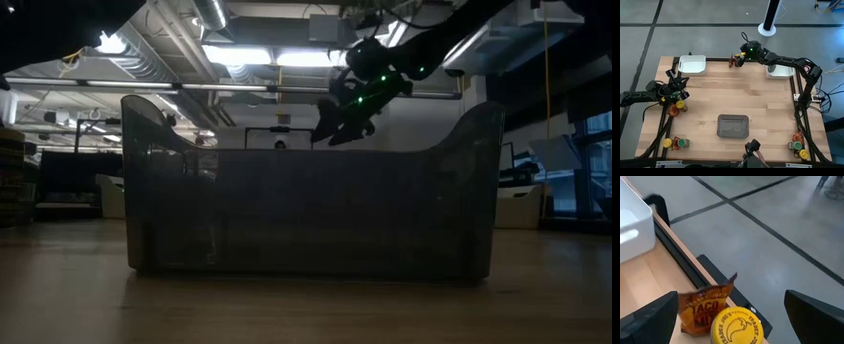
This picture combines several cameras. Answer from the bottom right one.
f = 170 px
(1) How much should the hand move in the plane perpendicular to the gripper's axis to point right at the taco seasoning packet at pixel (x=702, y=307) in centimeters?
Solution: Left 2.3 cm, down 5.8 cm
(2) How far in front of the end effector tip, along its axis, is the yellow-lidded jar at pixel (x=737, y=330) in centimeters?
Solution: ~3.2 cm
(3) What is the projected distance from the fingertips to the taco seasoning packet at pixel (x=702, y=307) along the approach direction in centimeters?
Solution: ~7.9 cm
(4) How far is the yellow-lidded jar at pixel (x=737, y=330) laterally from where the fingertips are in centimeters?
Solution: Right 1.2 cm
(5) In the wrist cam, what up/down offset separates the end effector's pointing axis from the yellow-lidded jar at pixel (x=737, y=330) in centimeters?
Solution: Down 5.2 cm
